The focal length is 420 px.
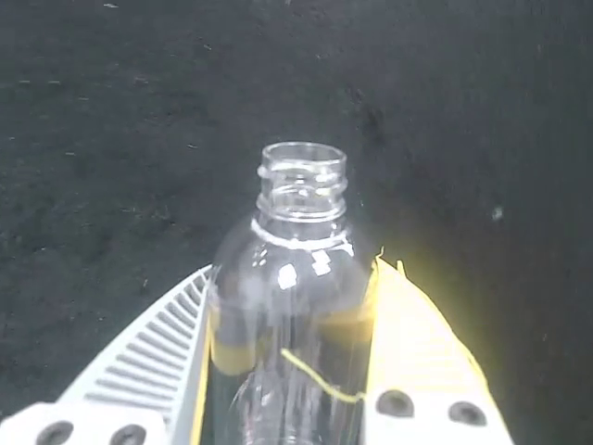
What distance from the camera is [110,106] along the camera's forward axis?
0.647 ft

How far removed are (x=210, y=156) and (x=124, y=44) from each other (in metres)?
0.07

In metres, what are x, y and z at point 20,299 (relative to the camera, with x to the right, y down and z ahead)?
(-0.105, 0.033, 0.167)

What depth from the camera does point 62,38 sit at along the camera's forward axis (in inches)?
7.85

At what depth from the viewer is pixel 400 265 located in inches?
8.53

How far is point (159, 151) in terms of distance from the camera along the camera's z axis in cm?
19.8

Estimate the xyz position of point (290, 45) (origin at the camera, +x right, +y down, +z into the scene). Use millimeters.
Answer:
(3, -95, 234)

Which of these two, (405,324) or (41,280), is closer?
(405,324)

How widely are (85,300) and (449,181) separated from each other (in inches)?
7.67

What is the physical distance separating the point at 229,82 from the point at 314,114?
4.8 centimetres

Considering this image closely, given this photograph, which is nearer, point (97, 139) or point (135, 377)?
point (135, 377)

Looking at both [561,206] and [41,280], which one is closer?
[41,280]

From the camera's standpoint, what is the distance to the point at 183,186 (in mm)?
197

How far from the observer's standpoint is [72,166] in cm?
18.5

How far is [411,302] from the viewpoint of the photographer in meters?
0.11

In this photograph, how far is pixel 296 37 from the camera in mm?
237
